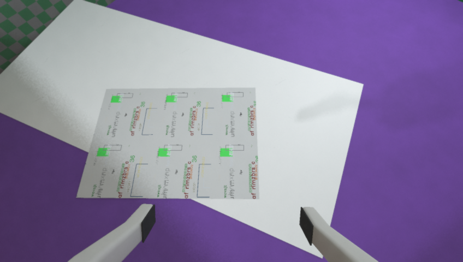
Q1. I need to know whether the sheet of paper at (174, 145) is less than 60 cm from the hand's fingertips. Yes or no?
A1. yes

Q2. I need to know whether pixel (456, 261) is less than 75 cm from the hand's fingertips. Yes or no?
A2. yes

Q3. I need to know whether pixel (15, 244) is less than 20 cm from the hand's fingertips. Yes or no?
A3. no

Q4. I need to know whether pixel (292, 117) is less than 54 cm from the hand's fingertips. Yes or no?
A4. yes

